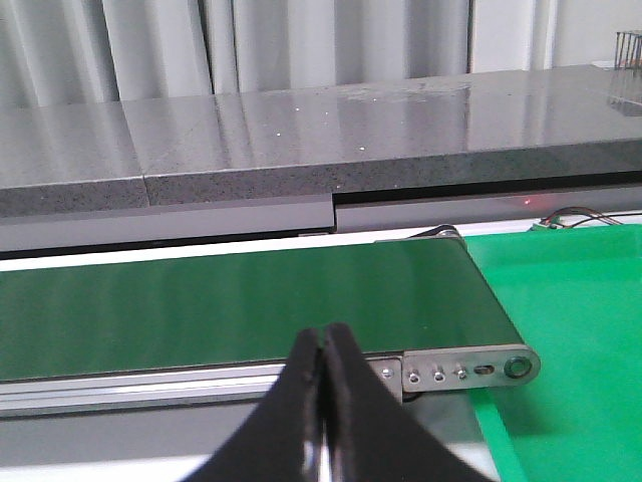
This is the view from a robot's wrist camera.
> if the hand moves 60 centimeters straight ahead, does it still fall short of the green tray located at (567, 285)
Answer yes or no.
No.
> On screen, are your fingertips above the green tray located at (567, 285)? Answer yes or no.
No.
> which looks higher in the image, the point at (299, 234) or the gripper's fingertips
The point at (299, 234).
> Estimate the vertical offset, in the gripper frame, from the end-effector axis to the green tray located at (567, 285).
Down: 14.3 centimeters.
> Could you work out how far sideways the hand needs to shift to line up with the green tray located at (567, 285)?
Right: 22.9 centimeters.
